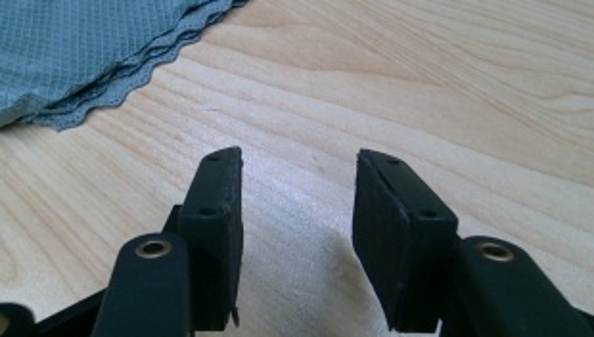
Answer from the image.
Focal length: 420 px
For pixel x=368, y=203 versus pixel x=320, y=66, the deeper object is pixel x=320, y=66.
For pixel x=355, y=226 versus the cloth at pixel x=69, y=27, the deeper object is the cloth at pixel x=69, y=27.
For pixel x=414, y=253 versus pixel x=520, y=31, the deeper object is pixel x=520, y=31.
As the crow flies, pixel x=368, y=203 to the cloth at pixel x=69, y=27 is 13.5 centimetres.
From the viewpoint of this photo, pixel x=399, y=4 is 17.4 centimetres away.
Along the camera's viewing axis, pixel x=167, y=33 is 15.4 centimetres out.
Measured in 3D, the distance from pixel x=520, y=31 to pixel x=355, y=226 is 11.4 centimetres.
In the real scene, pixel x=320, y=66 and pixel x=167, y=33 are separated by 5.9 centimetres, point to point.
